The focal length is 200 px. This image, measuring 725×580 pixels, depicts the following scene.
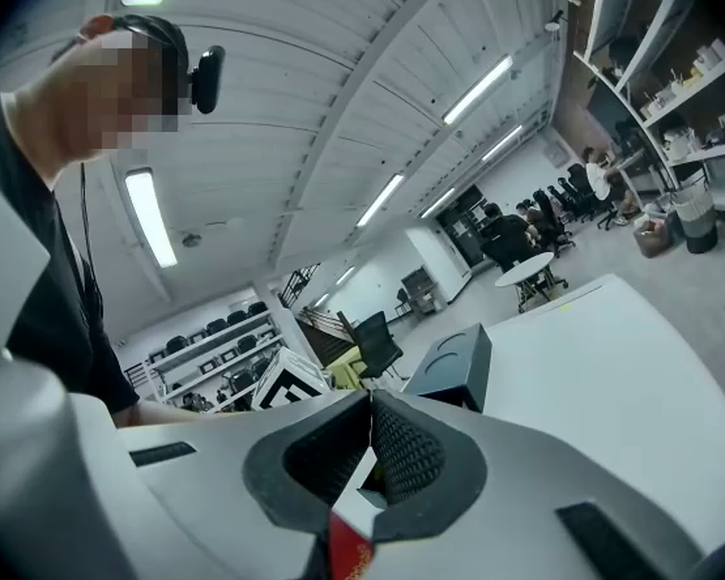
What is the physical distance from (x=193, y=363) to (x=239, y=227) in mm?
2302

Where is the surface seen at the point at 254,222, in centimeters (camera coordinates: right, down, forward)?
(-156.1, -97.1, 259.6)

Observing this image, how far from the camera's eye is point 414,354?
328.8 cm

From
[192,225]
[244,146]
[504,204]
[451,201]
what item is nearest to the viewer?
[244,146]

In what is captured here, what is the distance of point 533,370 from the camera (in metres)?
0.274

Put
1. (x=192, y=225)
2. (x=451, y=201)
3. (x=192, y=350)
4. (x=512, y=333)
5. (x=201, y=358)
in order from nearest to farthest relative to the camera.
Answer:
(x=512, y=333), (x=192, y=225), (x=192, y=350), (x=201, y=358), (x=451, y=201)

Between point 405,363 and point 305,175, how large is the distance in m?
3.144

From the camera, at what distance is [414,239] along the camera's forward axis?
4.842 metres

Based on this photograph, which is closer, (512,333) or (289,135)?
(512,333)

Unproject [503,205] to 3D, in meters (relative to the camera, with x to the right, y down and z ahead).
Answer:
(3.784, -2.312, 4.421)

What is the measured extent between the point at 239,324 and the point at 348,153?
2927mm

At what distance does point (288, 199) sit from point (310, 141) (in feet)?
2.988

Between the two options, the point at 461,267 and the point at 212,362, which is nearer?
the point at 212,362

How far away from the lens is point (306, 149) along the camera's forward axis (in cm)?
199.0

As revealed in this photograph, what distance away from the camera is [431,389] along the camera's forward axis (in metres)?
0.320

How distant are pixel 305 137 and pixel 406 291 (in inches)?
162.52

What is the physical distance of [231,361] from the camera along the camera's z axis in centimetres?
244.8

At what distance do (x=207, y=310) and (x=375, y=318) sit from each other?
5.665m

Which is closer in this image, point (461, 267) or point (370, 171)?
point (370, 171)

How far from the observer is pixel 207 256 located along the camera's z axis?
2.510 meters

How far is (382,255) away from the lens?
5131mm

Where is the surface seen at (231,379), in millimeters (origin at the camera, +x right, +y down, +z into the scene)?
(-1842, 1239, 2358)

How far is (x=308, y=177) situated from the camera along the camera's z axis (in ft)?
7.193
